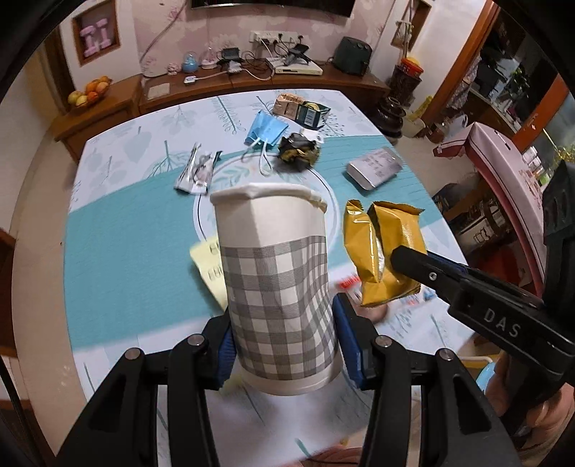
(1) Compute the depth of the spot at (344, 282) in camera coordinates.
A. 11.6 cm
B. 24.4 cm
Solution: B
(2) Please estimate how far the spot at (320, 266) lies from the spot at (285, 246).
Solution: 3.0 cm.
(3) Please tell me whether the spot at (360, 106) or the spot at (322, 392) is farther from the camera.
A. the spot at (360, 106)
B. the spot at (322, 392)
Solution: A
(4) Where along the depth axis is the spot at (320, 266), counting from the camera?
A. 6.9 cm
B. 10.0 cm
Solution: B
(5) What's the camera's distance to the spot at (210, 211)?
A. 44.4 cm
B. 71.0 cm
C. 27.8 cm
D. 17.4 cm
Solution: C
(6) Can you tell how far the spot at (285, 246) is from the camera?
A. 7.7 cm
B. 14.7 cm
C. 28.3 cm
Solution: A
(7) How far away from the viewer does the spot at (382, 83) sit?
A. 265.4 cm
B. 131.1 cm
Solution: B
